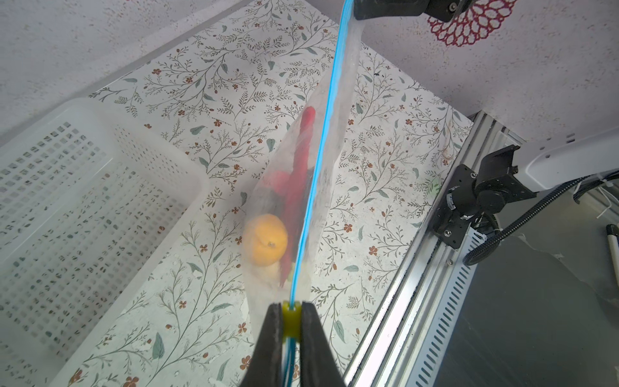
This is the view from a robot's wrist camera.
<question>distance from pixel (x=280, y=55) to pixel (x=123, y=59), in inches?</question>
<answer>14.8 inches</answer>
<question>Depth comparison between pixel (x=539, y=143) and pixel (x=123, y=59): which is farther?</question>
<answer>Pixel (x=123, y=59)</answer>
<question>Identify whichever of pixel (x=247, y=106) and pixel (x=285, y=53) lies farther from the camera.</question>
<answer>Pixel (x=285, y=53)</answer>
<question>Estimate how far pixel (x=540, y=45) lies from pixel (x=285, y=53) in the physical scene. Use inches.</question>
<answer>22.7 inches</answer>
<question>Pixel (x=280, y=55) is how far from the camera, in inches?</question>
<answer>22.9 inches</answer>
